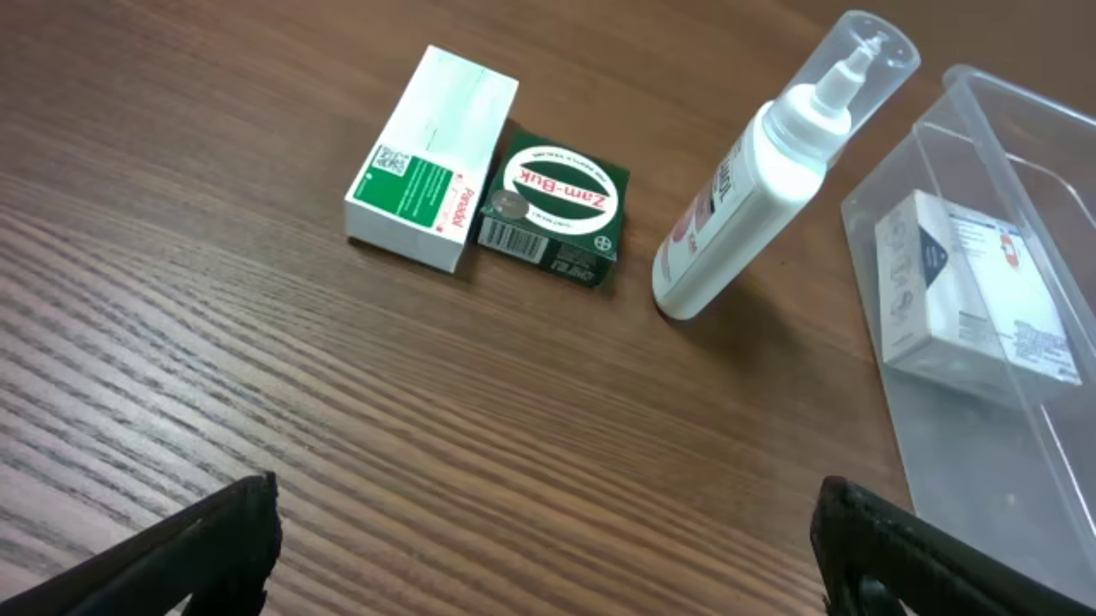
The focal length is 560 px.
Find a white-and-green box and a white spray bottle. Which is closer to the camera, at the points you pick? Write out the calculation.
White-and-green box: at (413, 195), depth: about 23.3 cm
White spray bottle: at (771, 173), depth: about 19.9 cm
Comparison: 19.9 < 23.3
Answer: white spray bottle
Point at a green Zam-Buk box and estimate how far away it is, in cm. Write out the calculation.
Location: (553, 206)
Edge pixels: (491, 184), (621, 233)
Span in pixels = sqrt((621 - 491)^2 + (233 - 184)^2) = 139 px
Real span: about 6.4 cm
Distance from the camera = focal length * real span / span in pixels = 560 * 6.4 / 139 = 25.8 cm
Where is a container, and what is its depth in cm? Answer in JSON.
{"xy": [995, 154], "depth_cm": 25.5}
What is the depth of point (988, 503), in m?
0.219
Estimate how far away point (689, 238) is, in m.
0.243
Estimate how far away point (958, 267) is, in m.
0.264
